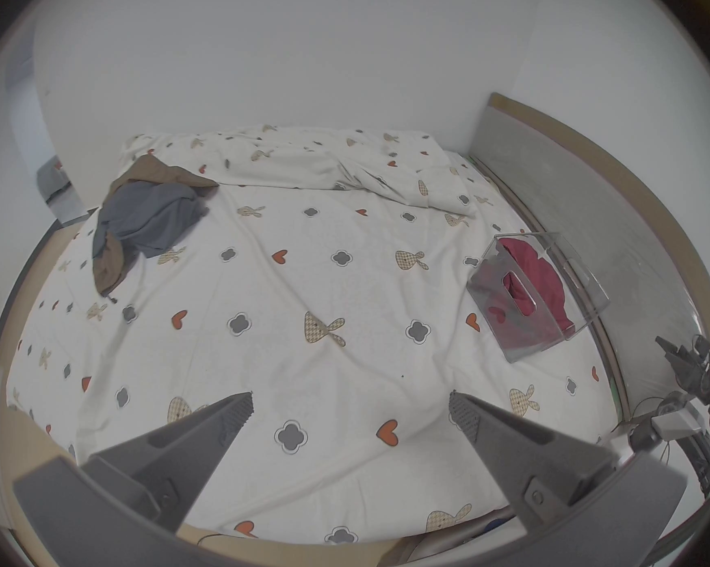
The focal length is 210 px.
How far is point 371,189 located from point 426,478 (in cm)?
72.0

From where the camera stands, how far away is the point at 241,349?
1.068 feet

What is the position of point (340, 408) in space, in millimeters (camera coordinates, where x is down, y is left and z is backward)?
(190, 20, -291)

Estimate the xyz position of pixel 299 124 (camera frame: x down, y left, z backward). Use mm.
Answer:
(-801, 272, -896)

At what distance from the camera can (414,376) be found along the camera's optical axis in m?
0.331

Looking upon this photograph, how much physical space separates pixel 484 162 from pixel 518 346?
1.075m

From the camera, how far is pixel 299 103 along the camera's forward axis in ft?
2.672

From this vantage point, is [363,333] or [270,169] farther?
[270,169]

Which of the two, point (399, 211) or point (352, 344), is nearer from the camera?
point (352, 344)

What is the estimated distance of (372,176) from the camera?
623 mm

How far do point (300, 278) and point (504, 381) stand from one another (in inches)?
18.07

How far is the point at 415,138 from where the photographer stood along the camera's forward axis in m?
0.899

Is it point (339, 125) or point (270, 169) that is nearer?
point (270, 169)

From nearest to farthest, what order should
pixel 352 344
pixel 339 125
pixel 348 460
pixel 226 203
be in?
pixel 348 460
pixel 352 344
pixel 226 203
pixel 339 125

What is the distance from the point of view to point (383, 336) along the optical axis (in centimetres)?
37.3

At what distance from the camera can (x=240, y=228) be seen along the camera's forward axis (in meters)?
0.504

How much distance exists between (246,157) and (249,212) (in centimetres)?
27.7

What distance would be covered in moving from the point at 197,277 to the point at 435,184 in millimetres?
731

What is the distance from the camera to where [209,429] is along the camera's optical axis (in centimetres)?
5.6

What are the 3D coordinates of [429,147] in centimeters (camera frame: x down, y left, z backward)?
(-61.8, -33.6, -83.5)

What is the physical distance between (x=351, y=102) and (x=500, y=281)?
103.6 cm

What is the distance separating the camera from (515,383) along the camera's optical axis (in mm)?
333

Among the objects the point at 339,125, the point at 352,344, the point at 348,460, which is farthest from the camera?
the point at 339,125
